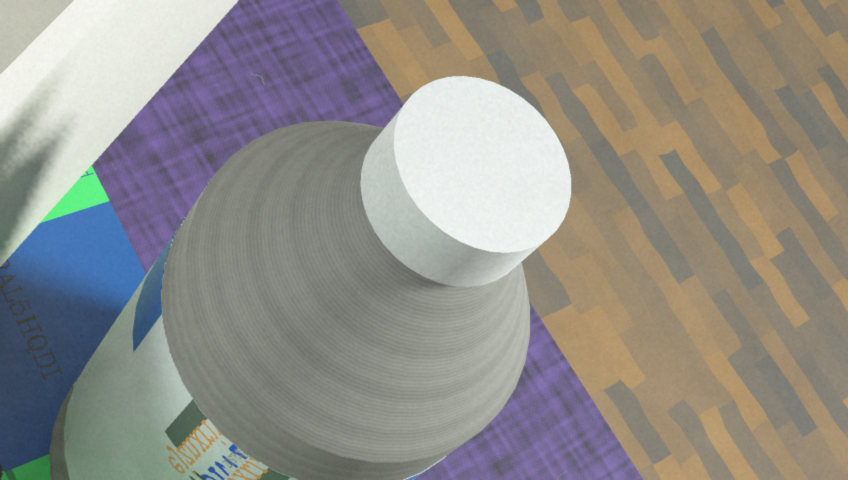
1. Any idea how far the bottle at pixel (x=330, y=302) is from the spot at pixel (x=345, y=281) in mm?
4 millimetres
2. From the camera, how far is the bottle at pixel (x=330, y=302) in mm?
242 millimetres
3. If I'm looking through this camera, how far away is the spot at pixel (x=185, y=309) in mm?
257 millimetres
4. What's the distance from my viewpoint to the spot at pixel (x=749, y=476) in mm?
1212 millimetres
5. Next: the spot at pixel (x=85, y=442) or the spot at pixel (x=547, y=79), which is closer to the camera?
the spot at pixel (x=85, y=442)
6. How far away from the viewer does the spot at pixel (x=109, y=443) sit in mm?
302 millimetres
